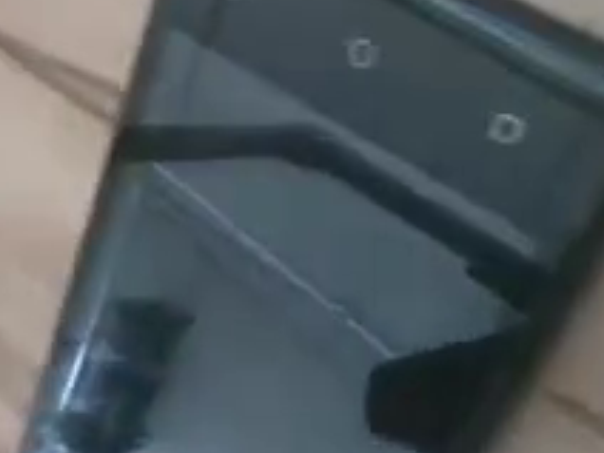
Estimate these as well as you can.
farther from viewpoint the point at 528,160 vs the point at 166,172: The point at 166,172.
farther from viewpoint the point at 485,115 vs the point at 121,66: The point at 121,66.
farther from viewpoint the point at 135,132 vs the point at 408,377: The point at 135,132.
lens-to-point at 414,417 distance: 12 cm.
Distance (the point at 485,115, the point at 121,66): 7 cm.
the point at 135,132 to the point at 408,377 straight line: 6 cm.
